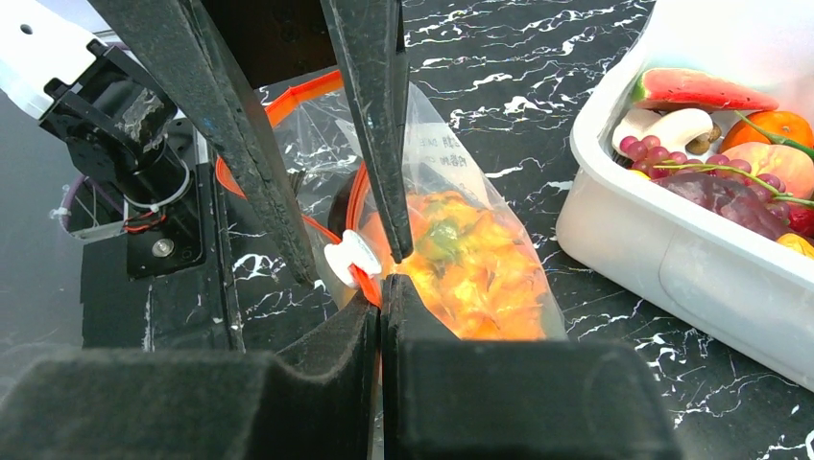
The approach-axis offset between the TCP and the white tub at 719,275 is 7 cm.
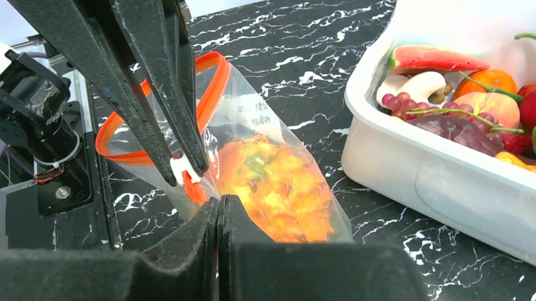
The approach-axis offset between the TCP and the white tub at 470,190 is 8 cm.
